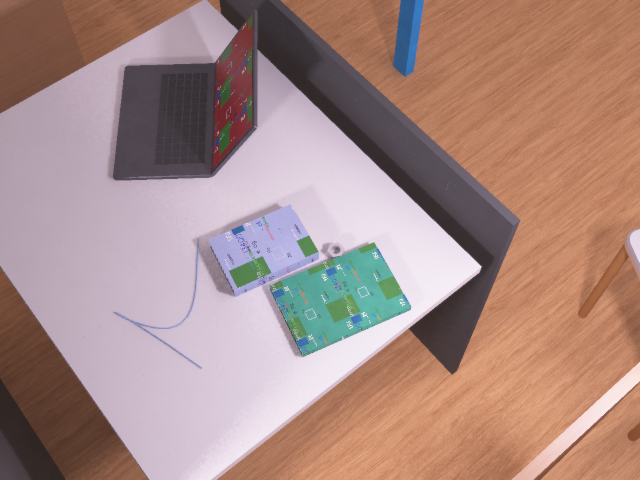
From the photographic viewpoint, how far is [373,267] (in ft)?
5.462

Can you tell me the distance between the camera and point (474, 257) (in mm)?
1791

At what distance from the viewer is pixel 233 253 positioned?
166.5 centimetres

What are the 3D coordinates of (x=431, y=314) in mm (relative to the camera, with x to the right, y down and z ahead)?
(304, 203, 2186)

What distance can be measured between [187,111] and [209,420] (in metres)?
0.738

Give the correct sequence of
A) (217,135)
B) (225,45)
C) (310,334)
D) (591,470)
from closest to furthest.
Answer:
1. (310,334)
2. (217,135)
3. (225,45)
4. (591,470)

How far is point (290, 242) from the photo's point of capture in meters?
1.678

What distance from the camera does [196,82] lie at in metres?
1.915

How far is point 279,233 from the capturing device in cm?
168.9

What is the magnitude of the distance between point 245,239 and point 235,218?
82 millimetres

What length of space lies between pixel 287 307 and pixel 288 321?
31 mm

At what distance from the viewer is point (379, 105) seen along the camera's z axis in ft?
5.714

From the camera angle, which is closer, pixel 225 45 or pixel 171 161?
pixel 171 161

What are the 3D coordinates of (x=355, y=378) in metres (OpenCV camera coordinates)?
(0.103, 0.401, 2.319)

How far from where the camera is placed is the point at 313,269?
166.3 centimetres

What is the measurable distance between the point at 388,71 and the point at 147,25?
3.019 feet

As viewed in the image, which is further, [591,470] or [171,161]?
[591,470]

